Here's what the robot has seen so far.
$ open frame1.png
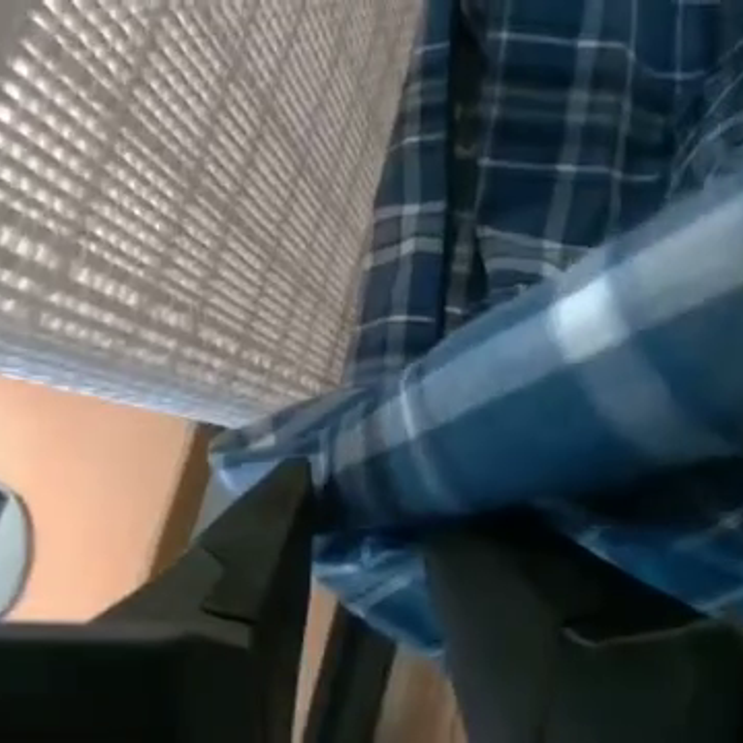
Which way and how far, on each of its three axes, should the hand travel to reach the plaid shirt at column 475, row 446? Right by 0.9 centimeters / up by 2.1 centimeters / back by 2.6 centimeters.
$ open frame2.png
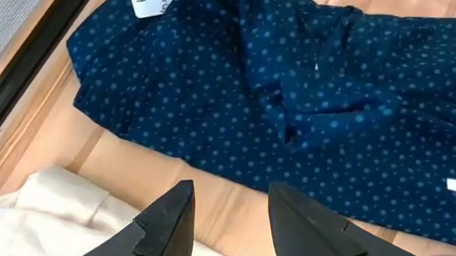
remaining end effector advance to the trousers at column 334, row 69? About 23.9 centimeters.
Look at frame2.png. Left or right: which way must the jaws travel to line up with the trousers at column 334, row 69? Right.
